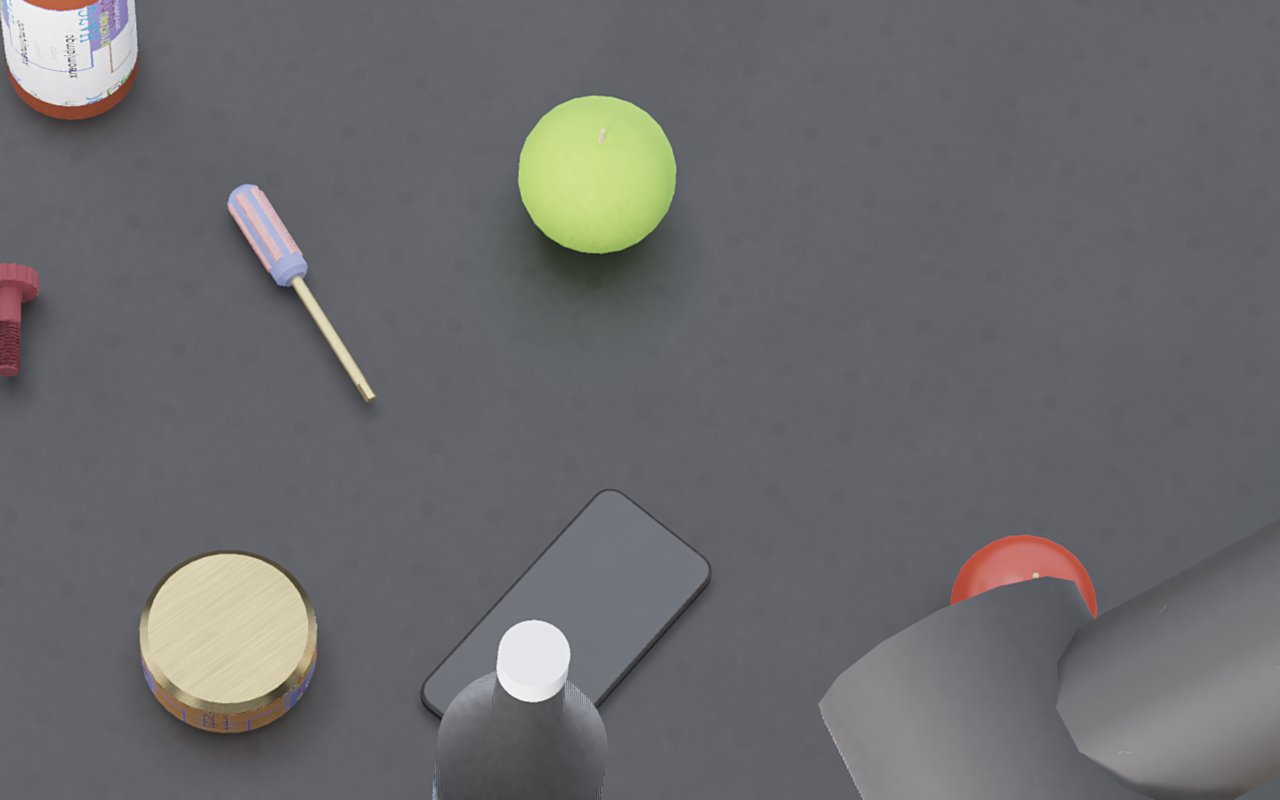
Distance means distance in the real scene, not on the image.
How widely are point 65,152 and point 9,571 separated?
0.232 metres

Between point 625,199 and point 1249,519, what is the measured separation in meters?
0.353

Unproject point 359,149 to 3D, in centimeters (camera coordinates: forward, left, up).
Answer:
(236.3, 14.4, 12.9)

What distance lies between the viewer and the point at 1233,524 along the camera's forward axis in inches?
90.90

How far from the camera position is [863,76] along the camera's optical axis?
7.876 ft

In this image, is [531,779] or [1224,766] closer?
[1224,766]

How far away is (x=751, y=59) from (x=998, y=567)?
1.097 feet

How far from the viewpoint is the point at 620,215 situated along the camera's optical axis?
229.4 cm

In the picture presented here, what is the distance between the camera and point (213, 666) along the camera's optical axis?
7.230 feet

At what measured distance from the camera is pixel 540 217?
2.309 m

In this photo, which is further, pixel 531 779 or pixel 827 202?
pixel 827 202

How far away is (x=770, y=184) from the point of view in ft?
7.778

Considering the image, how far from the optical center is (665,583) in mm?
2266

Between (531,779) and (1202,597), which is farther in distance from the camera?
(531,779)

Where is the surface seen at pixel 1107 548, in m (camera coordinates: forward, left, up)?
(2.299, -0.234, -0.074)

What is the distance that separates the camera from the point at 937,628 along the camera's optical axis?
62.46 inches

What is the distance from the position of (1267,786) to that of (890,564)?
0.215 meters
